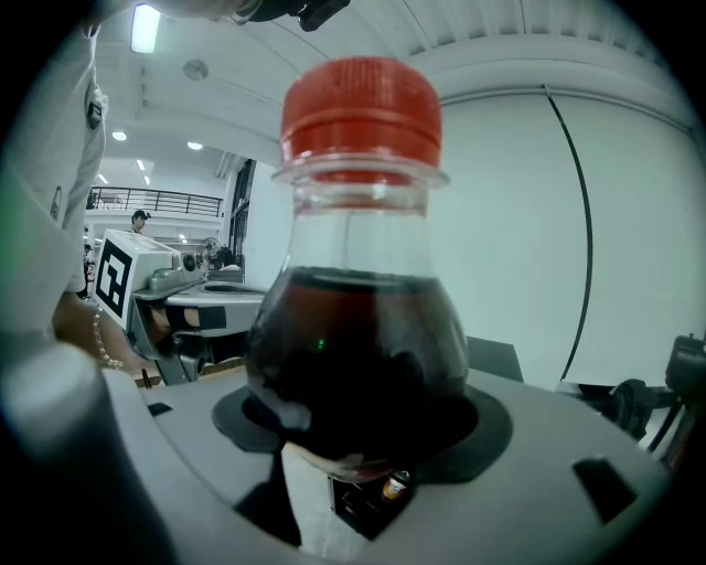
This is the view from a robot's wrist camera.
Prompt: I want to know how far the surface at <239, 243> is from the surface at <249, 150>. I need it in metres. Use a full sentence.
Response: The estimated distance from the surface at <249, 150> to the surface at <239, 243> is 3.12 m.

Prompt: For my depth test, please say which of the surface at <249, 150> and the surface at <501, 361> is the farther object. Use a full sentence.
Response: Seen from the camera, of the surface at <249, 150> and the surface at <501, 361> the further one is the surface at <249, 150>.

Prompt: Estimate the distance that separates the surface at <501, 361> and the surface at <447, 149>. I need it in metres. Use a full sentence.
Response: The vector from the surface at <501, 361> to the surface at <447, 149> has a length of 1.14 m.

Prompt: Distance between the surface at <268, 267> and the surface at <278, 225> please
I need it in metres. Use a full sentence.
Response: The surface at <278, 225> lies at a distance from the surface at <268, 267> of about 0.59 m.

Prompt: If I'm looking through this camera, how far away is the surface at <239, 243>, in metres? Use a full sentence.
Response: Seen from the camera, the surface at <239, 243> lies at a depth of 4.04 m.

